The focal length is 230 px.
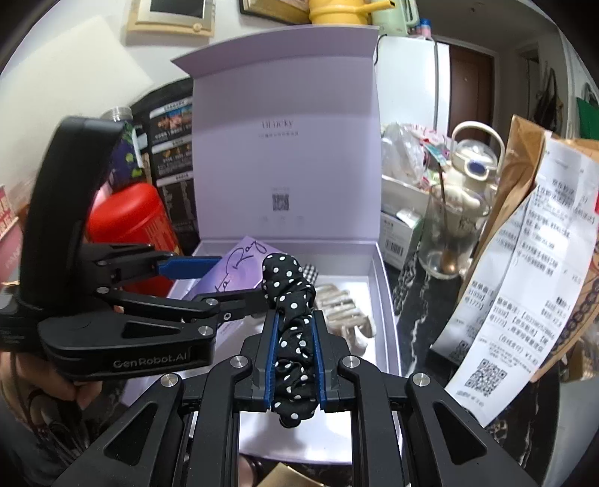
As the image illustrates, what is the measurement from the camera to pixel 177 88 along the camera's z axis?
22.0 cm

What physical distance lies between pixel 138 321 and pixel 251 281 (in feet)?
0.30

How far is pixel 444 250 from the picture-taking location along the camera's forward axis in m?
0.27

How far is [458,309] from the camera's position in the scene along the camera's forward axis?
15.7 cm

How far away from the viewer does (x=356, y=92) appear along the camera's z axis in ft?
0.65

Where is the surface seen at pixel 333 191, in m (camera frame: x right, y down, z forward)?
(0.042, -0.069, 0.242)

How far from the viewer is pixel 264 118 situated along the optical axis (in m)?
0.22

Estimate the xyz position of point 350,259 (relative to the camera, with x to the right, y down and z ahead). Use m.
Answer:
(0.067, 0.004, 0.273)

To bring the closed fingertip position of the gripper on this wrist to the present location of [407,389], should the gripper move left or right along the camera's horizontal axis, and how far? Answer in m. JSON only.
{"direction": "right", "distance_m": 0.038}

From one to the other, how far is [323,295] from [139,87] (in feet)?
1.51

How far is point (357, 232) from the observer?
254 millimetres

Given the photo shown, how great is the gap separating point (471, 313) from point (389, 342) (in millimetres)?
78

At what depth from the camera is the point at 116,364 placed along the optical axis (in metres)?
0.06

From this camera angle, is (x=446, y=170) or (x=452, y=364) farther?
(x=446, y=170)

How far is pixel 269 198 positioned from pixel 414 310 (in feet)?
0.71

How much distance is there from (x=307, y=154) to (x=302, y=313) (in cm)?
18.4

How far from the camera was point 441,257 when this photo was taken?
27.5 centimetres

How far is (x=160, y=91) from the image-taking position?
0.720 feet

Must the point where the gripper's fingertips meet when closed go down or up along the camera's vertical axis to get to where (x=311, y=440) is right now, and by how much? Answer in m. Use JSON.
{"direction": "down", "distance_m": 0.121}

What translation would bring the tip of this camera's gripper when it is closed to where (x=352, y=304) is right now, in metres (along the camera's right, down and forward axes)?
(0.048, 0.005, 0.064)

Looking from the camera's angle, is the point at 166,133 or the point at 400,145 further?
the point at 400,145

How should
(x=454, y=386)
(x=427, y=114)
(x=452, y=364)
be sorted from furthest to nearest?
(x=427, y=114) > (x=452, y=364) > (x=454, y=386)

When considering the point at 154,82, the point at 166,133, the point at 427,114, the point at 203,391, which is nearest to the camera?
the point at 203,391

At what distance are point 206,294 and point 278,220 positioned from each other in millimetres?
154

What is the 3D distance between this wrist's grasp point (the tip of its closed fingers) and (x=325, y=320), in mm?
60

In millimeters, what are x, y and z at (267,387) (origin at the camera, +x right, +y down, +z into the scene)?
(-9, 45, 69)

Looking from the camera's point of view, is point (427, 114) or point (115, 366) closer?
point (115, 366)
